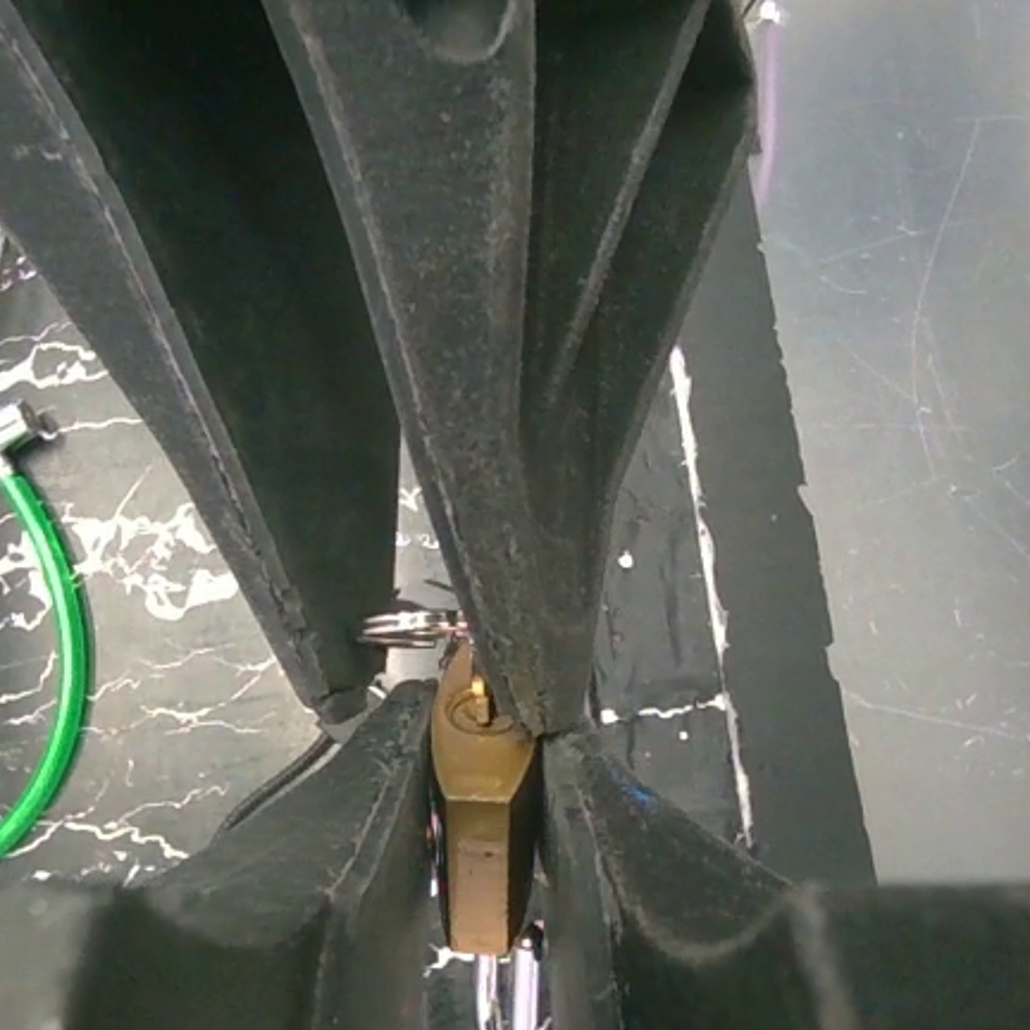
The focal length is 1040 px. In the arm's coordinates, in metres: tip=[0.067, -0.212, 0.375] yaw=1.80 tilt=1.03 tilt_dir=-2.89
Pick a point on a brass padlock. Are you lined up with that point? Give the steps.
Brass padlock: at (482, 749)
Going straight down, the gripper lands at: (479, 704)
Offset right in the image ≈ 0.002 m
Offset up in the image ≈ -0.007 m
Image right, in the arm's axes = (cos(yaw), sin(yaw)) = (cos(1.80), sin(1.80)) = (-0.227, 0.974)
Image up, in the arm's axes = (-sin(yaw), cos(yaw)) = (-0.974, -0.227)
Move = offset right · image right + offset up · image up = 0.002 · (-0.227, 0.974) + (-0.007) · (-0.974, -0.227) = (0.006, 0.004) m
Target = tip + move = (0.067, -0.212) + (0.006, 0.004) = (0.073, -0.208) m
Distance to move = √(0.006² + 0.004²) = 0.007 m
Lined up (within 0.02 m)? 0.007 < 0.02, so yes
